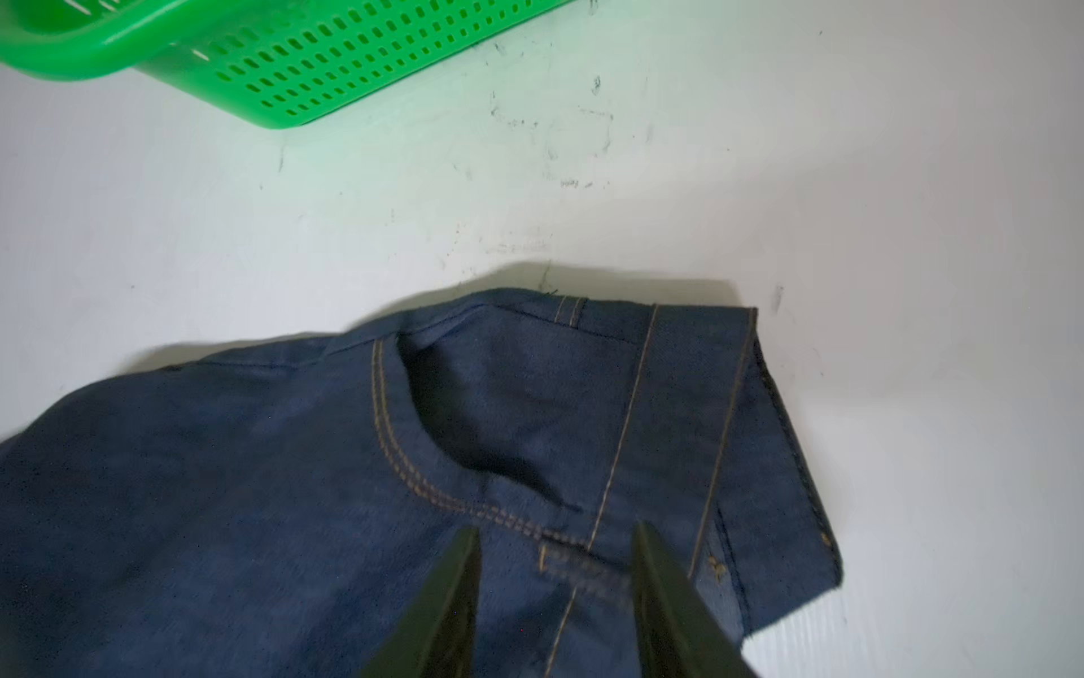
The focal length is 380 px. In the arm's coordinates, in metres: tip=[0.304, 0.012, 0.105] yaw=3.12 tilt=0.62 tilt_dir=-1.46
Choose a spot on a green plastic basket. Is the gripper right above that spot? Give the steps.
Green plastic basket: pixel (284, 60)
Spot straight below the gripper: (564, 485)
Offset right in the picture: about -0.124 m
Offset up in the picture: about 0.174 m
Picture right, in the arm's axes = (cos(yaw), sin(yaw)) = (cos(3.12), sin(3.12)) = (-1.000, 0.022)
Picture up, in the arm's axes = (-sin(yaw), cos(yaw)) = (-0.022, -1.000)
Move = offset right * picture right + offset up * picture up = -0.124 * (-1.000, 0.022) + 0.174 * (-0.022, -1.000) = (0.120, -0.177) m
Goal = tip + move = (0.304, 0.012) + (0.120, -0.177) = (0.424, -0.165) m
Length of the move = sqrt(0.120^2 + (-0.177)^2) = 0.214 m
Lined up (within 0.02 m)? 0.214 >= 0.02, so no
